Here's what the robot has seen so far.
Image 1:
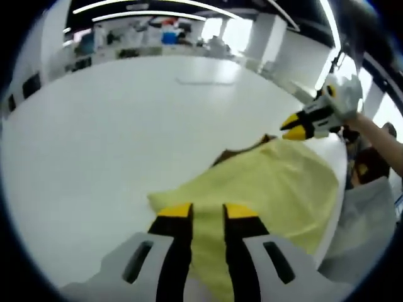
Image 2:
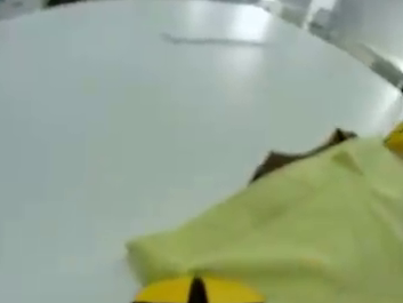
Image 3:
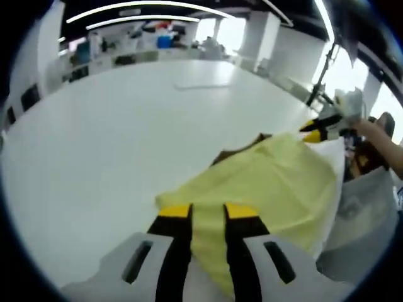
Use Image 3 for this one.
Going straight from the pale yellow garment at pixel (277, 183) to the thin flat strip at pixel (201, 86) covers 0.424 meters.
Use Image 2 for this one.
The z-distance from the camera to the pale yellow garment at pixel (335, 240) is 0.144 meters.
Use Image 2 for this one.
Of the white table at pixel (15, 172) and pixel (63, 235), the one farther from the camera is the white table at pixel (15, 172).
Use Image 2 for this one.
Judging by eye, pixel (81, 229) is 0.128 meters from the camera.
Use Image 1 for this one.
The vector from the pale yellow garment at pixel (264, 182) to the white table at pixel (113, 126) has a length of 0.281 meters.
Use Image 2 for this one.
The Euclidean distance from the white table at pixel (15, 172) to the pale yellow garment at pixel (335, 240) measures 0.241 meters.
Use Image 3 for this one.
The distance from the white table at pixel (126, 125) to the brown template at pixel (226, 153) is 0.220 meters.
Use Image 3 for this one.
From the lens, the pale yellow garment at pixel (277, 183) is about 0.201 meters away.
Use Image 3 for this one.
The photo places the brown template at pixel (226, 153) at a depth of 0.233 meters.
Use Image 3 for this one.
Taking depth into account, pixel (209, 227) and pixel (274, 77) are 4.627 meters apart.
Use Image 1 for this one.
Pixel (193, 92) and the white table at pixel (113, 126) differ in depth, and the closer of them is the white table at pixel (113, 126).
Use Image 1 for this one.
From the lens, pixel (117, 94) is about 0.287 meters away.
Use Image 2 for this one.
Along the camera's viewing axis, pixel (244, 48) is 0.438 meters out.
